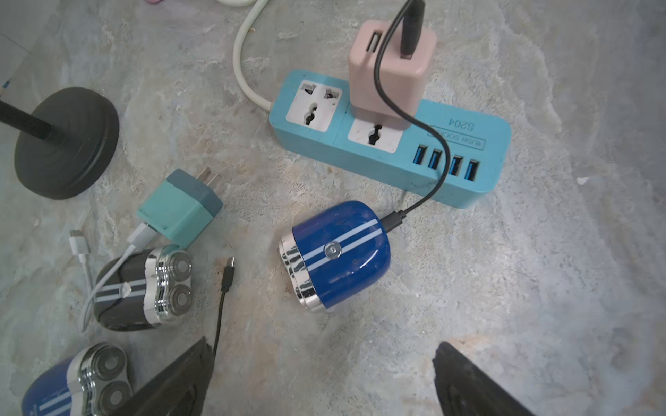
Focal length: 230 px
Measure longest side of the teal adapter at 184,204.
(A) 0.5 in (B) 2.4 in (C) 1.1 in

(B) 2.4 in

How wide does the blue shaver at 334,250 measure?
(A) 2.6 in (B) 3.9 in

(A) 2.6 in

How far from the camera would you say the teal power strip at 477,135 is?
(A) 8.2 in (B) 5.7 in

(B) 5.7 in

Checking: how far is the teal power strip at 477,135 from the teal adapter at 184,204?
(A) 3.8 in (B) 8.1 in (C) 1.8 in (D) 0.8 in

(B) 8.1 in

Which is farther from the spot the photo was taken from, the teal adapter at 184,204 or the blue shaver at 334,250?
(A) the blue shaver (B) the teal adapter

(B) the teal adapter

